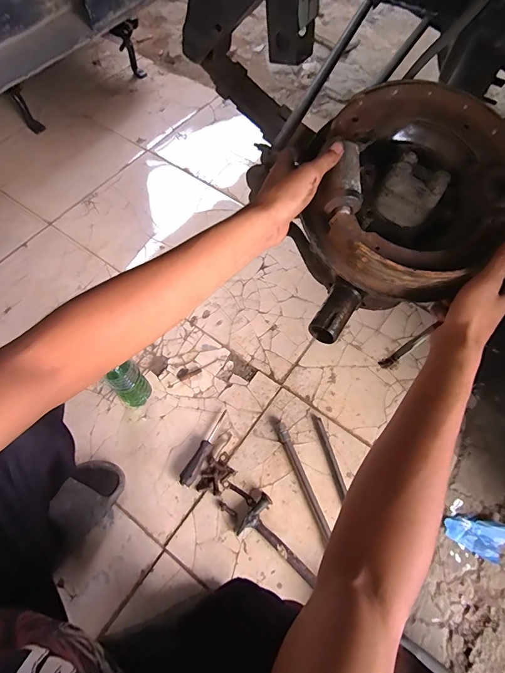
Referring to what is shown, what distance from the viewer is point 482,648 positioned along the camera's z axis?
607 millimetres

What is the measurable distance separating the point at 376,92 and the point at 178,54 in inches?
47.67

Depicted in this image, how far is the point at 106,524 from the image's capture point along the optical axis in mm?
663

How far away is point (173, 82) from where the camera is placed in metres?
1.257

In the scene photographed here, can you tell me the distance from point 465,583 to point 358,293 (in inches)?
23.30

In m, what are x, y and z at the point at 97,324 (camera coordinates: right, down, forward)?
(-0.137, -0.010, 0.314)

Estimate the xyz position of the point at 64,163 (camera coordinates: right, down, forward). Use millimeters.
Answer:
(-555, -512, 1048)

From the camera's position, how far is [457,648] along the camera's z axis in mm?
607

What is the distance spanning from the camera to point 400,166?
1.367 feet

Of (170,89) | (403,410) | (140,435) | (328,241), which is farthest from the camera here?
(170,89)

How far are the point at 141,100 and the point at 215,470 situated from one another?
1200mm

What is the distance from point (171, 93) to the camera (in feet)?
4.031

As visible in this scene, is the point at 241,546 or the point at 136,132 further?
the point at 136,132

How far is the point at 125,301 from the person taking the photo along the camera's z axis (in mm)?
323

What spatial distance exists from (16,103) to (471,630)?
1.660 metres

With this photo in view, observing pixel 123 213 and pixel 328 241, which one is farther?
pixel 123 213

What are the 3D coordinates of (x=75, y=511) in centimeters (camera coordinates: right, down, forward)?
(-31.3, 30.9, 62.6)

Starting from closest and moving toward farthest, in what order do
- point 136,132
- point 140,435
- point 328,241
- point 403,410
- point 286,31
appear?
1. point 403,410
2. point 328,241
3. point 286,31
4. point 140,435
5. point 136,132

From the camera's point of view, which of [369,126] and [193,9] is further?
[193,9]

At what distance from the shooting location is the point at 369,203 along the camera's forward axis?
439mm

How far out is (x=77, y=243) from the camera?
3.098ft

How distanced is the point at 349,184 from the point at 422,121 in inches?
6.05

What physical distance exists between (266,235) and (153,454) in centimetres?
54.9
